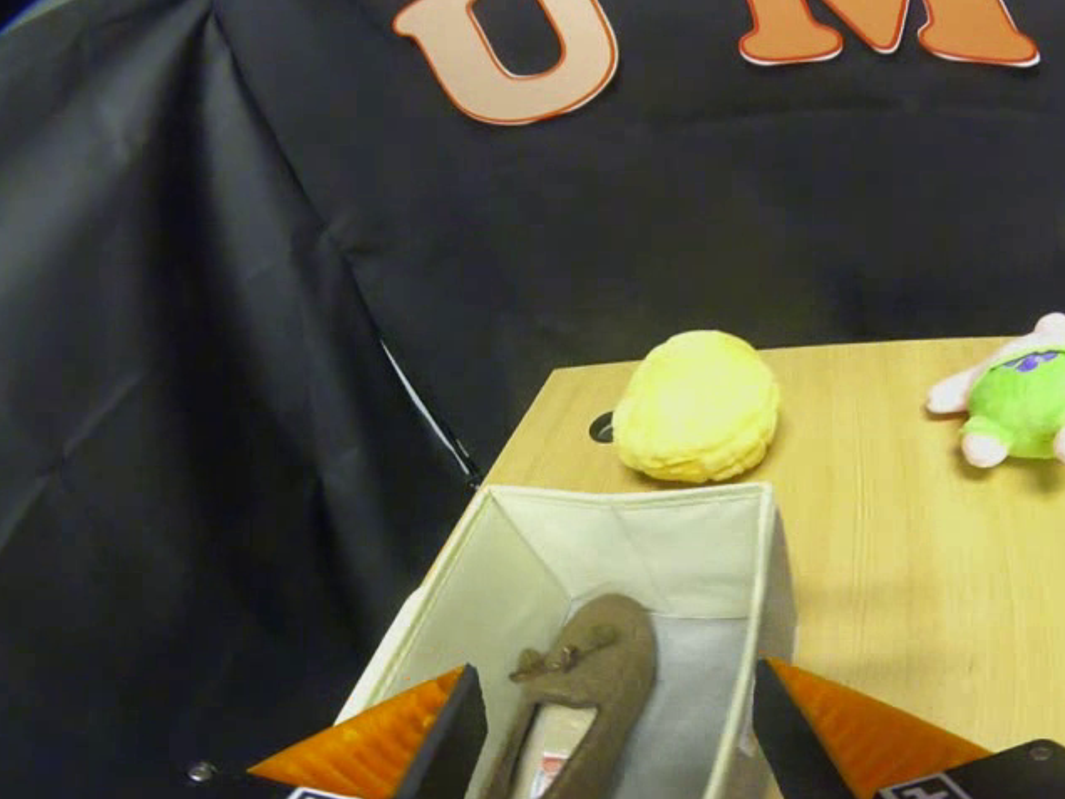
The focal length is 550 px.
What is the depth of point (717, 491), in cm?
28.5
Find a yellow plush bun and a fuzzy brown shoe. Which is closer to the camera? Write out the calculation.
Yellow plush bun: at (699, 402), depth ≈ 46.6 cm
Fuzzy brown shoe: at (593, 654), depth ≈ 34.4 cm
Depths: 34.4 < 46.6
Closer: fuzzy brown shoe
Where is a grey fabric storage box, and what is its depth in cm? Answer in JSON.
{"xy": [550, 548], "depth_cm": 37.1}
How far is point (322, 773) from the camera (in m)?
0.080
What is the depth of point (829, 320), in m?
0.666
